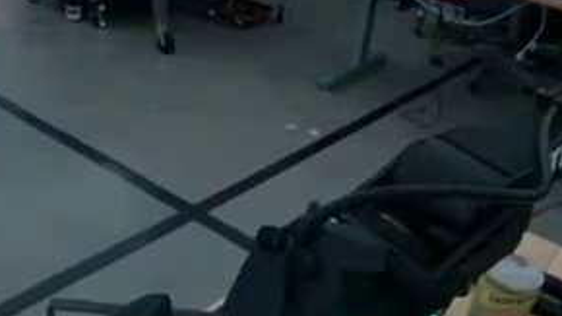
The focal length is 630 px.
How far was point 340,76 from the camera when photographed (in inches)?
148.25

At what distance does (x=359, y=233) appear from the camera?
0.995 feet

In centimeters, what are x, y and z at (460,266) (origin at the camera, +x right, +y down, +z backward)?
(9.1, 5.5, -31.0)

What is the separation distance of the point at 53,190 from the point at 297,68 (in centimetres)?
187.9

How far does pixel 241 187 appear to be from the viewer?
2.640 meters

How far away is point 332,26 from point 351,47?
41.2cm

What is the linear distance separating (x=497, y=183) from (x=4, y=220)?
7.273 feet

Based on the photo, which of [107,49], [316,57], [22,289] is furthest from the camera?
[316,57]

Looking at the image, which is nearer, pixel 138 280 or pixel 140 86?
pixel 138 280

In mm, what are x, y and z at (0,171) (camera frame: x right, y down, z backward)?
(-1092, 60, -2529)

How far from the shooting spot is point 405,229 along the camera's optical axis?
32.6cm

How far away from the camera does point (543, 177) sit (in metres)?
0.335

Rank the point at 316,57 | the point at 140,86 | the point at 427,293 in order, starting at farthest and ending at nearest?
the point at 316,57
the point at 140,86
the point at 427,293

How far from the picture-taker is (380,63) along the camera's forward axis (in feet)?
13.441

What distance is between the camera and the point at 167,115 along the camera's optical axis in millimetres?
3138

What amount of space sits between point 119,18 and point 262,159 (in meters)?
1.948

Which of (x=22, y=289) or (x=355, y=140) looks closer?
(x=22, y=289)

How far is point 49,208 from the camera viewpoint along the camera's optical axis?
7.682 feet

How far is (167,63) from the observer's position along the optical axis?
3.746 metres

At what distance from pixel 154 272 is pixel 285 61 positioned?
2.180 metres

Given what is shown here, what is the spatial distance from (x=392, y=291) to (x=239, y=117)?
9.705 ft

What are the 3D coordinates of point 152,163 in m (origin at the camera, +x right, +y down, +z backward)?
(-0.542, 0.031, -2.717)
